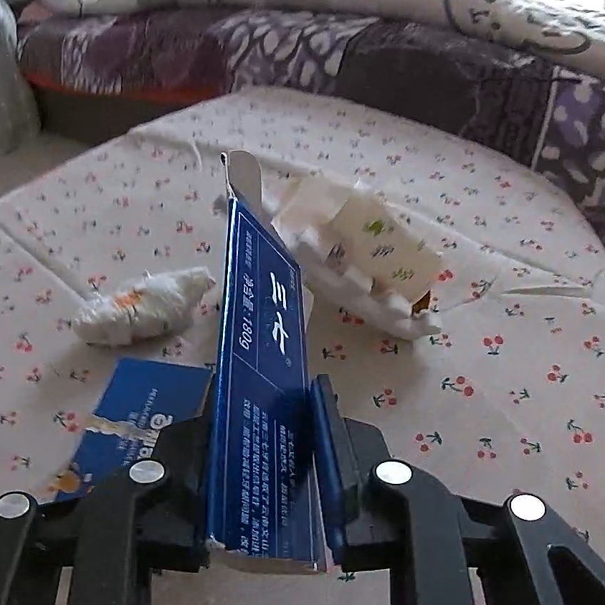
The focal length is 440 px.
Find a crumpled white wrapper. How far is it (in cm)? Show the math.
Position in the image: (137, 304)
Opposite edges: (140, 278), (154, 339)
Span in the image = sqrt((154 - 140)**2 + (339 - 278)**2) = 63 px
Actual span ~ 3.8 cm
Distance from the camera = focal length * actual span / span in the image = 440 * 3.8 / 63 = 26.5 cm
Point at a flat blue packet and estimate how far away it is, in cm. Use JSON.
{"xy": [137, 415], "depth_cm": 20.6}
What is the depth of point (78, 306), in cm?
29.2
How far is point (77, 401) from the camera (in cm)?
23.4
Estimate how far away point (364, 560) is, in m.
0.064
